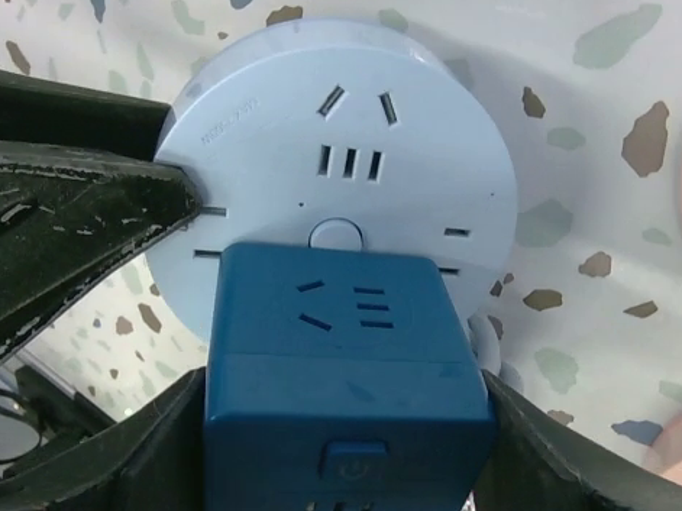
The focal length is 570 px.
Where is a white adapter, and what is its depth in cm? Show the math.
Pixel: (325, 132)
Edges: (198, 184), (510, 161)
Size in pixels = √((510 − 198)² + (184 − 161)²) = 313 px
Actual size ≈ 7.7 cm
Depth = focal length × actual size / size in pixels = 570 × 7.7 / 313 = 14.0 cm
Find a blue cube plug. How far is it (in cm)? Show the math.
Pixel: (349, 427)
Edges: (206, 408), (491, 411)
Size in pixels = √((491 − 206)² + (411 − 408)²) = 285 px
Actual size ≈ 5.6 cm
Depth = focal length × actual size / size in pixels = 570 × 5.6 / 285 = 11.2 cm
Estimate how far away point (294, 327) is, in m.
0.123
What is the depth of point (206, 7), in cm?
22.9
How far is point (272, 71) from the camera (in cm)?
12.1
